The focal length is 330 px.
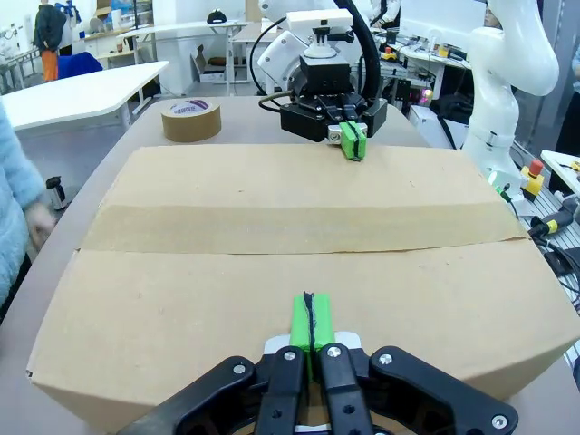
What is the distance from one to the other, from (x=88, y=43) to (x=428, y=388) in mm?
4770

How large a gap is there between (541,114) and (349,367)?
3810 millimetres

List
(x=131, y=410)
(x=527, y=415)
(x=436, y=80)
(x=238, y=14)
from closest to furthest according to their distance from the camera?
(x=131, y=410) → (x=527, y=415) → (x=436, y=80) → (x=238, y=14)

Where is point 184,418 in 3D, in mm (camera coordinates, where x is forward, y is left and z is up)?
(76, 29, -54)

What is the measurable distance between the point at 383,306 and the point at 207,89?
13.023 feet

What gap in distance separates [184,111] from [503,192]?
2.281ft

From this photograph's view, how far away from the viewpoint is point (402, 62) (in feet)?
6.793

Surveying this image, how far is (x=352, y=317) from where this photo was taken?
161 mm

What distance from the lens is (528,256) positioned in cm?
20.2

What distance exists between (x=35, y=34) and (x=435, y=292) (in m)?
5.111

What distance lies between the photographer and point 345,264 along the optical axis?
0.198m

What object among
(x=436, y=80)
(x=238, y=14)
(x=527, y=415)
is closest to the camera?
(x=527, y=415)

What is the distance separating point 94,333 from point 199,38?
4015mm

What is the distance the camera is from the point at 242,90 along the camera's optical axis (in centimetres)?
342.4

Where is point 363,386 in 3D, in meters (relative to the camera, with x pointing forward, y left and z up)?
(0.095, -0.024, -0.053)

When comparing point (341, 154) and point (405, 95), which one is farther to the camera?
point (405, 95)

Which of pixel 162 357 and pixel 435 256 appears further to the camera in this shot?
pixel 435 256

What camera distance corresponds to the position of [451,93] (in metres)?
2.097

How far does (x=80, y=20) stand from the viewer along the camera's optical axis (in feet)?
11.382

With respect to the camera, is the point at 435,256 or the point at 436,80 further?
the point at 436,80

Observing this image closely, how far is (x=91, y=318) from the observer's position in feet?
0.507

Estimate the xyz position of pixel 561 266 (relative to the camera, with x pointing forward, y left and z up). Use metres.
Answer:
(0.509, -0.566, -0.093)

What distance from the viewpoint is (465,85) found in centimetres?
205.8
